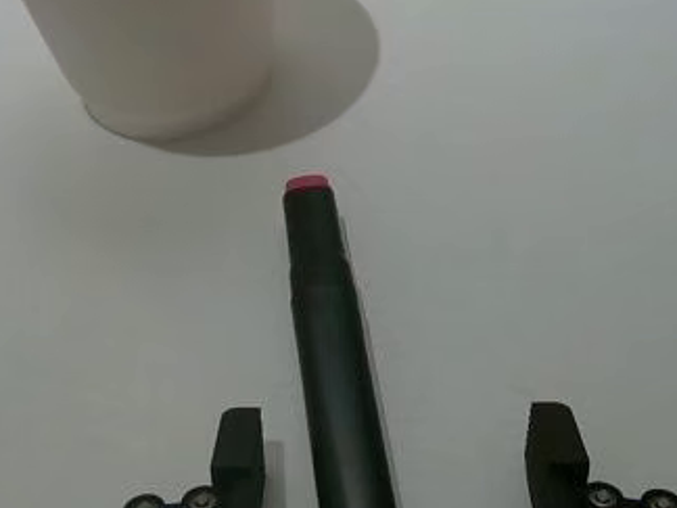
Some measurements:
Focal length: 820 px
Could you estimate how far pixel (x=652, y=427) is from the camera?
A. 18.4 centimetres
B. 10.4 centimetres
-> A
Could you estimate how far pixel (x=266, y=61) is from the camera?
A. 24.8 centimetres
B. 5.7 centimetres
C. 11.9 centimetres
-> A
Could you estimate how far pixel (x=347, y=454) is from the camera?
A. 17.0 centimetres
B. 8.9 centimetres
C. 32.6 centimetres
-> A
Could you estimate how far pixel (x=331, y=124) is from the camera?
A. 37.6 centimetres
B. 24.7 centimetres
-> B
